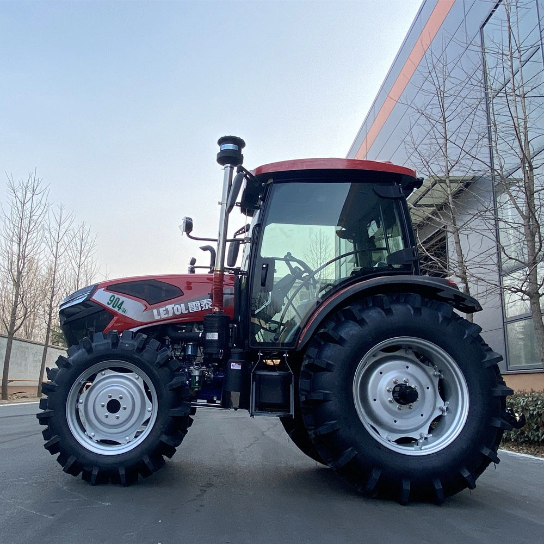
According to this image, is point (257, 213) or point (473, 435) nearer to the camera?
point (473, 435)

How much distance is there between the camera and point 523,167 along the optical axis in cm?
786

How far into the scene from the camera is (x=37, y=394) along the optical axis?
79.2 ft

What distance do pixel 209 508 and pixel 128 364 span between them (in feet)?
4.08

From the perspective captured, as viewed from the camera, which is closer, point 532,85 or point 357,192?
point 357,192

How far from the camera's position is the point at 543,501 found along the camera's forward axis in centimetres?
388

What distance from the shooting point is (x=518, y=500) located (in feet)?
12.6

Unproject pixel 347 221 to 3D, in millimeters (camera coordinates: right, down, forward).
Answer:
(630, -418, 4262)

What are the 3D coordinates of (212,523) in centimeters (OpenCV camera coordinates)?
(-35, 148, 302)

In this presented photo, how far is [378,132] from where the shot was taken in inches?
798

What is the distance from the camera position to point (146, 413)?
12.9 feet

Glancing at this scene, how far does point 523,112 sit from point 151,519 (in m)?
7.95

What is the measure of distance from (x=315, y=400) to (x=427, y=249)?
861 cm

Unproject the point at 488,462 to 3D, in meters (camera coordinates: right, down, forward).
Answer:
(1.46, 1.28, 3.47)

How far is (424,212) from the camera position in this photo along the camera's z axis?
31.4ft

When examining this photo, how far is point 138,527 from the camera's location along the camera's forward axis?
289 centimetres

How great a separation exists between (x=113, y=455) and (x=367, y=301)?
2.18m

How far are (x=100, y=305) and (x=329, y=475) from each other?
255 centimetres

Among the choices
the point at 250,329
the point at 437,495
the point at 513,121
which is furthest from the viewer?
the point at 513,121

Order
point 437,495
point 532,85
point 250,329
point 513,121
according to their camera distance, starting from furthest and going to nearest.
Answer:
1. point 532,85
2. point 513,121
3. point 250,329
4. point 437,495

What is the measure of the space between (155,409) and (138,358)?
41cm

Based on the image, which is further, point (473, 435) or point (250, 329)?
point (250, 329)

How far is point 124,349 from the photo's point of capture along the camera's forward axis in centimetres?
391
